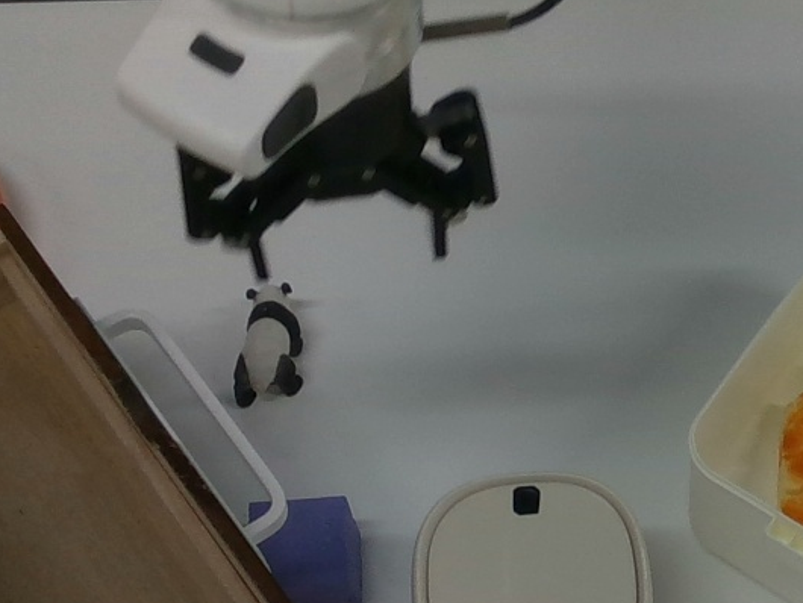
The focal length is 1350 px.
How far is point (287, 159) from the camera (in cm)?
58.4
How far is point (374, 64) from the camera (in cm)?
53.0
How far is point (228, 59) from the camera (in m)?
0.503
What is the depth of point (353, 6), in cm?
50.0
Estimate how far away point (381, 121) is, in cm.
57.5
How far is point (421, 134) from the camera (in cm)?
62.7
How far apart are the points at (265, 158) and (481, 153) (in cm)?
14.8
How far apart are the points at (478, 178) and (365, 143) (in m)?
0.087
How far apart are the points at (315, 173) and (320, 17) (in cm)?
10.1
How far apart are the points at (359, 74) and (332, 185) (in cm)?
11.8
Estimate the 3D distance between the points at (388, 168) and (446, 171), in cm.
5.0
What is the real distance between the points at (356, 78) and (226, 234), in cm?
16.4
